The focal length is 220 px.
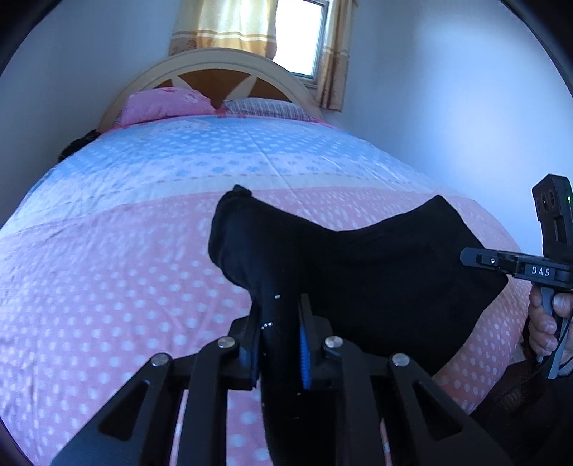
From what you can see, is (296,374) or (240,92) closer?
(296,374)

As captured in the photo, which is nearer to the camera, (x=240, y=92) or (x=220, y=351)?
(x=220, y=351)

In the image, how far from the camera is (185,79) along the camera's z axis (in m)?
1.178

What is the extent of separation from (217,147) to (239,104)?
938mm

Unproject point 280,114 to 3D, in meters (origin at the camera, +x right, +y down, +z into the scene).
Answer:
(0.005, -0.900, 1.324)

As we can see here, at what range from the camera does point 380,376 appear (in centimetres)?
6.3

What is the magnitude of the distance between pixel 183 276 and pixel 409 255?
8.88 inches

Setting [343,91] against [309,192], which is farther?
[343,91]

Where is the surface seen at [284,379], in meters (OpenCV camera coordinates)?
(0.002, 0.059, 0.084)

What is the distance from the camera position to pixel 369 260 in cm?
19.2

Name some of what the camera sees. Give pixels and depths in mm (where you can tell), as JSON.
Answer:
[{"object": "bed", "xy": [107, 286], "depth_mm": 172}, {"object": "striped pillow", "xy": [265, 107], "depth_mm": 1300}, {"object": "window", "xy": [301, 36]}, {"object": "headboard", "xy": [214, 70], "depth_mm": 1209}, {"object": "pink pillow", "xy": [165, 106], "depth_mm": 962}, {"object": "black pants", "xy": [376, 272], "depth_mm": 186}]

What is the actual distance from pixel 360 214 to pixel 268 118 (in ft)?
3.639

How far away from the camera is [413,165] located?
153.2 centimetres

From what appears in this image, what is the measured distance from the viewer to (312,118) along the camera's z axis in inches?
55.77

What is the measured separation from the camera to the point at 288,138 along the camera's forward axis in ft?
2.626

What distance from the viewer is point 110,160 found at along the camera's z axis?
487mm

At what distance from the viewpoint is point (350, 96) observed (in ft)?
5.582

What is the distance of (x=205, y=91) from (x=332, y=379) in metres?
1.823
